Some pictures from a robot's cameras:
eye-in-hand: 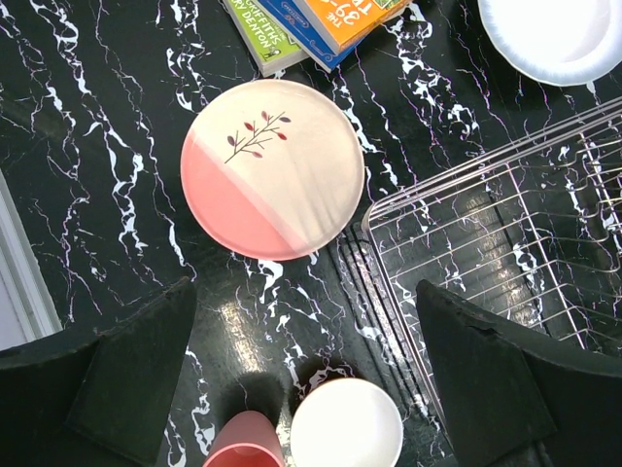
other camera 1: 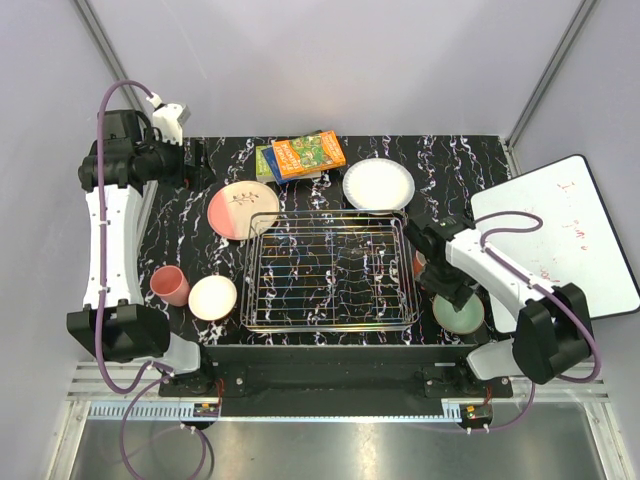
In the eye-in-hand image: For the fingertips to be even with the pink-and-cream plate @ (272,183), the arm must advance 0.249m.
